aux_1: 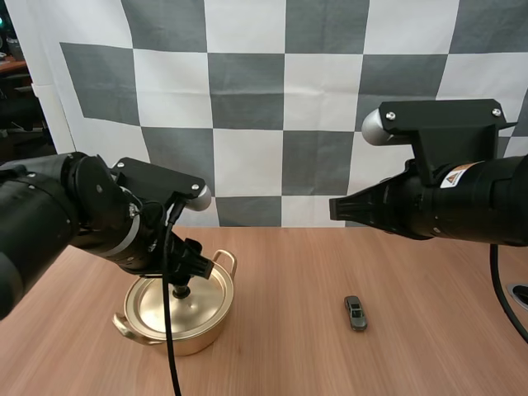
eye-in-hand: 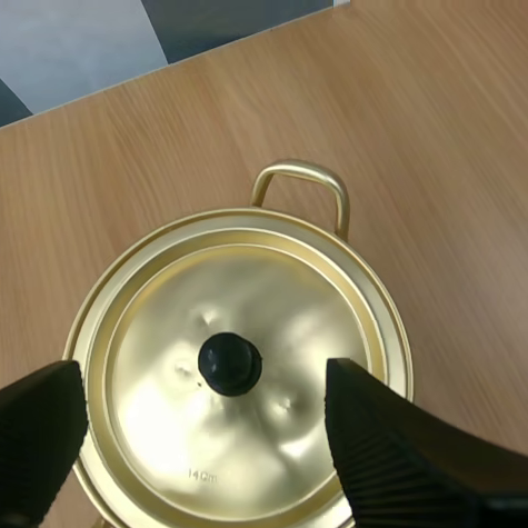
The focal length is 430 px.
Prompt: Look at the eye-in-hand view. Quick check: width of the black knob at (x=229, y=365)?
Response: Approximately 3.0 cm

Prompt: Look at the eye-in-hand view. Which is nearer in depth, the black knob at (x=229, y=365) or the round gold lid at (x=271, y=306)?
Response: The black knob

